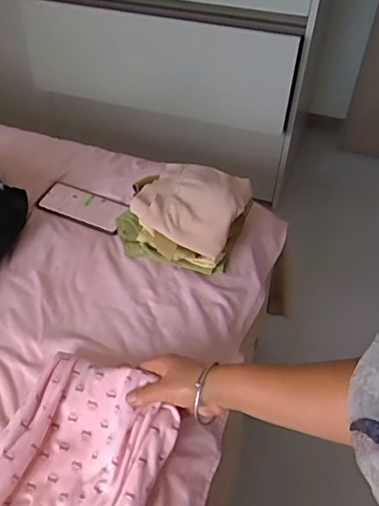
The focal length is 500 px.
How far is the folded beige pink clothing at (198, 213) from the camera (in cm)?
81.8
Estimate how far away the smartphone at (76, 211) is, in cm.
92.1
